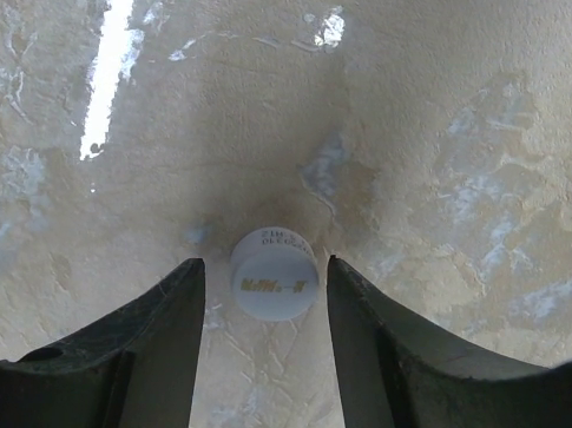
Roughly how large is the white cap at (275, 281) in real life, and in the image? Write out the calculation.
Physical span ≈ 3.2 cm
Edge pixels: (275, 226), (275, 320)
Apparent span = 320 − 226 = 94 px
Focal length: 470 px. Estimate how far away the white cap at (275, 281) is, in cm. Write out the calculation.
Depth = focal length × physical span / apparent span = 470 × 3.2 / 94 = 16.0 cm
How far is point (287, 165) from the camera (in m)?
0.147
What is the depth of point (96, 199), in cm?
15.0
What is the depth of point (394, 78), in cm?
13.7
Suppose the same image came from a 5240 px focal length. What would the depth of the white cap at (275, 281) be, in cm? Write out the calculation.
Depth = focal length × physical span / apparent span = 5240 × 3.2 / 94 = 178.4 cm
